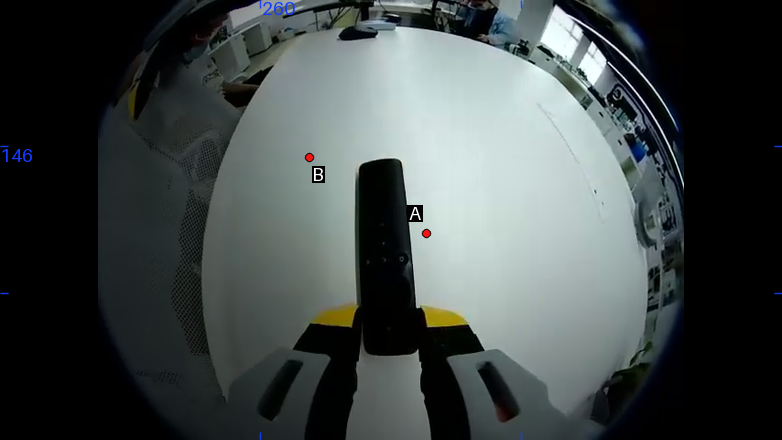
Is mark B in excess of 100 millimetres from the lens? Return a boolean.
True
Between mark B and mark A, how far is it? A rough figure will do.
My estimate is 136 millimetres.
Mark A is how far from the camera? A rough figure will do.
About 156 millimetres.
